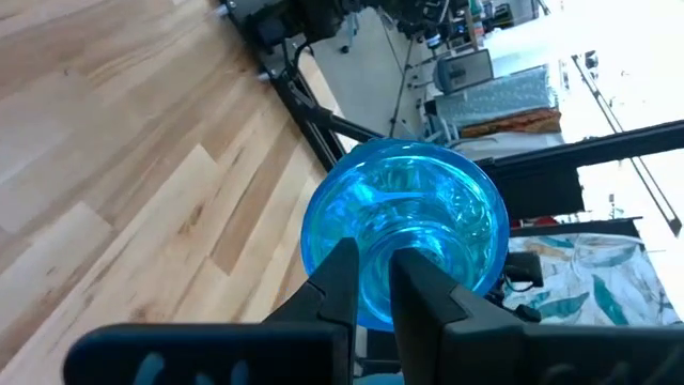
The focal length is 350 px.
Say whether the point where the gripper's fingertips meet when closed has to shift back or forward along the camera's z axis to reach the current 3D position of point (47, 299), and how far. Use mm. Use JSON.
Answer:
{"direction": "forward", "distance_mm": 154}

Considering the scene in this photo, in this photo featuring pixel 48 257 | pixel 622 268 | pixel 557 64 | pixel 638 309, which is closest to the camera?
pixel 48 257

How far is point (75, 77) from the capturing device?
1.018ft

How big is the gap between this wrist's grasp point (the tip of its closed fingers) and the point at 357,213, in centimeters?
1.5

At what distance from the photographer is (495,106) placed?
17.003 feet

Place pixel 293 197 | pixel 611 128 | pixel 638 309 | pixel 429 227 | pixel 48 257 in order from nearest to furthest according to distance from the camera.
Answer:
pixel 429 227
pixel 48 257
pixel 293 197
pixel 638 309
pixel 611 128

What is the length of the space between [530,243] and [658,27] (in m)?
4.30

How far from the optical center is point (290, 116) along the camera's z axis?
615 mm

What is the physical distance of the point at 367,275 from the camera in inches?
4.14

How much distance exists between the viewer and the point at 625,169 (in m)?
3.91

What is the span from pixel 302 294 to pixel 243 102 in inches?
19.22

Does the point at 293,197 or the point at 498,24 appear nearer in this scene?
the point at 293,197

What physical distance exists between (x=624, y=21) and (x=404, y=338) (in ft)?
21.28

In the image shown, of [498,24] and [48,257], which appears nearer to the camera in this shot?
[48,257]

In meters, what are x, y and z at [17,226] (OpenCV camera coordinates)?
(-0.244, 0.023, 0.256)

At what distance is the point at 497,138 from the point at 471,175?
5310 millimetres

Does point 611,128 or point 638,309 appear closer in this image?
point 638,309

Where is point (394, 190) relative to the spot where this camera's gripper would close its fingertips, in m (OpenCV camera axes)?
(0.006, -0.021, 0.001)

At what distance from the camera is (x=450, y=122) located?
535.3 cm

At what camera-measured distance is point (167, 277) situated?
1.158 feet

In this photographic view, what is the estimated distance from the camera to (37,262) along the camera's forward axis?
0.860 ft

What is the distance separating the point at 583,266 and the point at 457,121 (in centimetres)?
360.3

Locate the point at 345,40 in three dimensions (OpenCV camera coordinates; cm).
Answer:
(1.4, -155.8, 345.6)

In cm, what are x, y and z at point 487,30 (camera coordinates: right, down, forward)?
(232.2, -267.4, 556.0)

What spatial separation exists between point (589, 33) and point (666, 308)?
15.204 ft

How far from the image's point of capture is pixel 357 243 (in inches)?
4.27

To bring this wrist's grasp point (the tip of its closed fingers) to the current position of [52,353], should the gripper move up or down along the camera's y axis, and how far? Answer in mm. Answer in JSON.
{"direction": "down", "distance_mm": 101}
